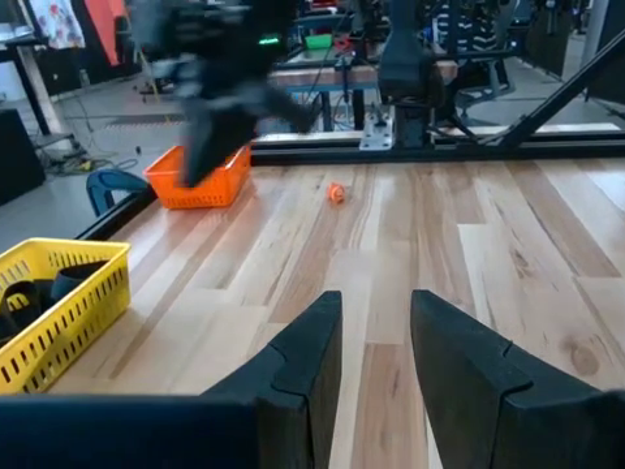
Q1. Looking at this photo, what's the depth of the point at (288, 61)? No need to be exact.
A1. About 180 cm

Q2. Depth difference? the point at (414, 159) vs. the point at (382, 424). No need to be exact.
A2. About 39 cm

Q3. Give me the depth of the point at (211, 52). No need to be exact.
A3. About 32 cm

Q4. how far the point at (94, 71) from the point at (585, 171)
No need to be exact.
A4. About 582 cm

